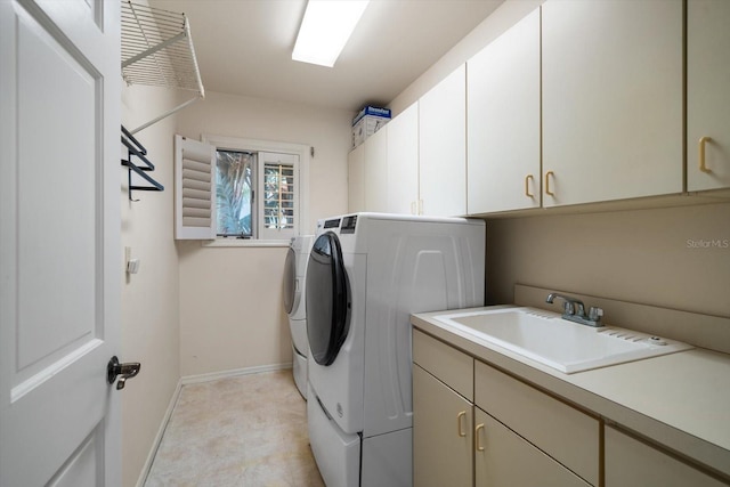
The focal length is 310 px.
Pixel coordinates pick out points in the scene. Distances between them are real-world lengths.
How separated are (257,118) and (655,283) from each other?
3.24 metres

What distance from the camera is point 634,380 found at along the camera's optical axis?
80 centimetres

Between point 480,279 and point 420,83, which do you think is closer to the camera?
point 480,279

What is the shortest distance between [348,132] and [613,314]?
2883mm

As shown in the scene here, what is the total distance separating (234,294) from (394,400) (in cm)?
215

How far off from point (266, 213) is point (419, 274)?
2160mm

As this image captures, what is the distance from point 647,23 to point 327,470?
2.13 m

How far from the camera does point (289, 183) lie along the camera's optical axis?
3.27 metres

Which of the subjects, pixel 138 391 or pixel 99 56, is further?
pixel 138 391

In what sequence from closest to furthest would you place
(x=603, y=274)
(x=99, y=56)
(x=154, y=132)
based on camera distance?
1. (x=99, y=56)
2. (x=603, y=274)
3. (x=154, y=132)

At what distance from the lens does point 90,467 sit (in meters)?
0.72

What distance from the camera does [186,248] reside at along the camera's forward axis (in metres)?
2.88

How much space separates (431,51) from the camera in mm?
2352

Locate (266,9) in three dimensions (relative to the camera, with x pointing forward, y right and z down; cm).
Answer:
(189, -60, -142)

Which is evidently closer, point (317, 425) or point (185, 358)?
point (317, 425)

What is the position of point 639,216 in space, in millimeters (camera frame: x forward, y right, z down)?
(1242, 1098, -110)

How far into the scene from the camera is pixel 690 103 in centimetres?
83

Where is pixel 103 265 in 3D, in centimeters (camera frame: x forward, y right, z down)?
(77, -65, 5)

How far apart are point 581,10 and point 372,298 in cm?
131

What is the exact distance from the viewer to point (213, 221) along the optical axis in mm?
2832

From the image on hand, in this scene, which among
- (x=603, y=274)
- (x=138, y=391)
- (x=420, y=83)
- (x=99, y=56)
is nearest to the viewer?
(x=99, y=56)

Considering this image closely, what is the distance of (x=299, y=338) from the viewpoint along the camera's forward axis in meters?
2.63

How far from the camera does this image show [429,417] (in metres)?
1.35
